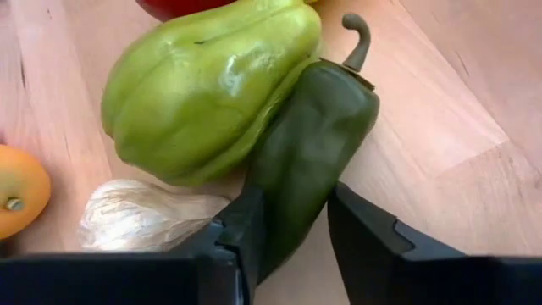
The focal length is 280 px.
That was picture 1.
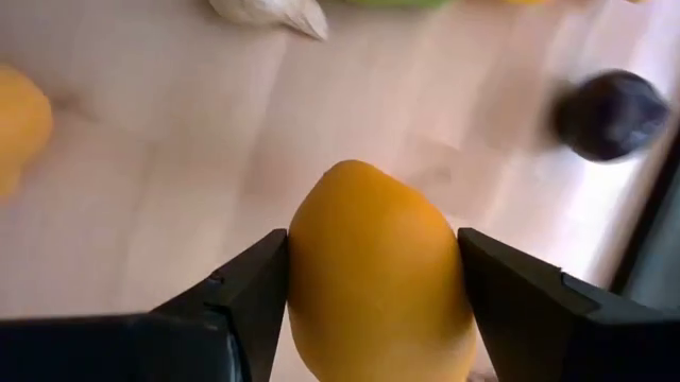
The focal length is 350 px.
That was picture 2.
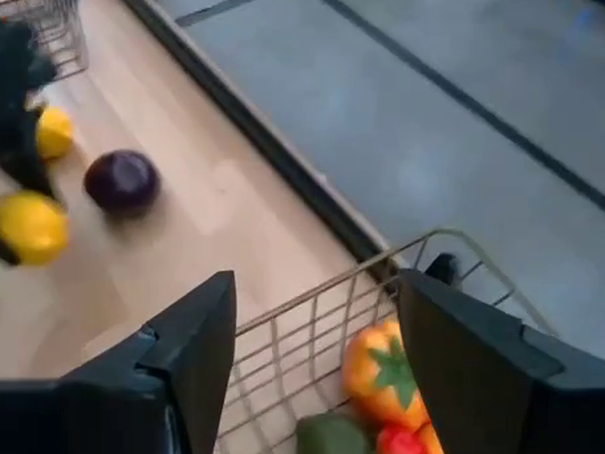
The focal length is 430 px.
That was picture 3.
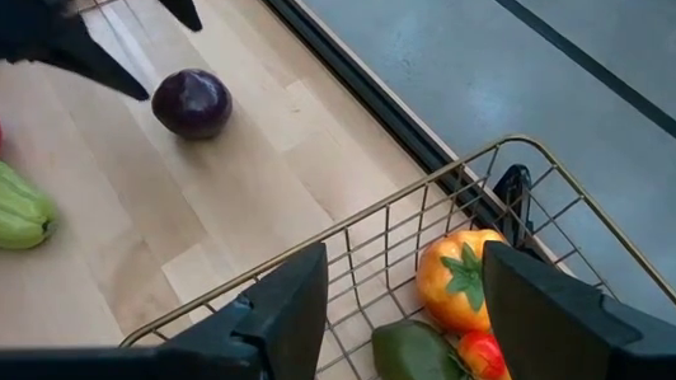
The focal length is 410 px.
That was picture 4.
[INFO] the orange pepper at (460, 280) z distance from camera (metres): 0.289
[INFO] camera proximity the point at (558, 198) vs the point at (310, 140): point at (310, 140)
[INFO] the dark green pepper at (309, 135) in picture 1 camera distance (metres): 0.096
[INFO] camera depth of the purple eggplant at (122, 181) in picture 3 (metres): 0.380
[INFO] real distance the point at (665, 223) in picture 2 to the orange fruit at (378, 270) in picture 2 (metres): 0.410
